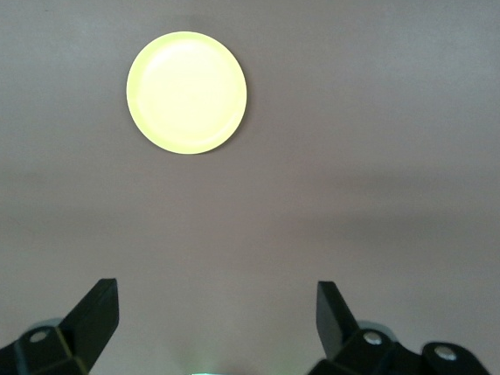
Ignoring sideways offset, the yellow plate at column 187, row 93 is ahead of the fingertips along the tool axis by 0.386m.
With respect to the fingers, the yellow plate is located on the left.
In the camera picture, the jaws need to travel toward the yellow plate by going up.
